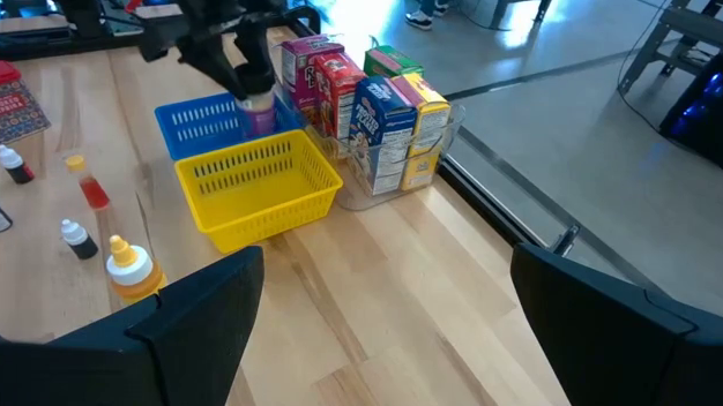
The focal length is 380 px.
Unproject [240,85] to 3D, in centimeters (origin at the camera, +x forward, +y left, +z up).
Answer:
(42.8, 13.8, 13.4)

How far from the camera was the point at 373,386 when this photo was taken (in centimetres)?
31.9

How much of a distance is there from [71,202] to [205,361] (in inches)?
18.30

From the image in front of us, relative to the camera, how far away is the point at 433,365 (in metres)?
0.336

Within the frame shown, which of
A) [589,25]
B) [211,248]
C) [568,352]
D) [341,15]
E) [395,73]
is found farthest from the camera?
[589,25]

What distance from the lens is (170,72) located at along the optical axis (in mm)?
640

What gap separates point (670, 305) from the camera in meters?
0.069

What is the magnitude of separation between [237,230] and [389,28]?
311.6cm

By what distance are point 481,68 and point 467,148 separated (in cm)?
100.0

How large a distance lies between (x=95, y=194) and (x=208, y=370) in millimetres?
432

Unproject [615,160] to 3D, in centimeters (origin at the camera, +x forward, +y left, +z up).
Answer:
(205.0, -139.6, 23.2)

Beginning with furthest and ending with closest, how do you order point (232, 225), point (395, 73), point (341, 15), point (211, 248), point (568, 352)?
1. point (341, 15)
2. point (395, 73)
3. point (211, 248)
4. point (232, 225)
5. point (568, 352)

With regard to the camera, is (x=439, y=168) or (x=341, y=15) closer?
(x=439, y=168)

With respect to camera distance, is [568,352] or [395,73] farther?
[395,73]

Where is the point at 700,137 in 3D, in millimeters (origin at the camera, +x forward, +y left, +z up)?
(2118, -1930, 371)

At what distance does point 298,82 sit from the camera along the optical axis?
479mm

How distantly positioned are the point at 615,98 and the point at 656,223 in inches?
46.98

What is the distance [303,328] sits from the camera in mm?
349

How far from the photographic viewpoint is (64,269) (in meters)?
0.367

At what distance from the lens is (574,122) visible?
7.512 ft

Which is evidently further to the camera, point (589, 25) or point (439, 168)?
point (589, 25)

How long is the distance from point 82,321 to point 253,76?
0.973ft

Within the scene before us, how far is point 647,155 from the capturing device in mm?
2110
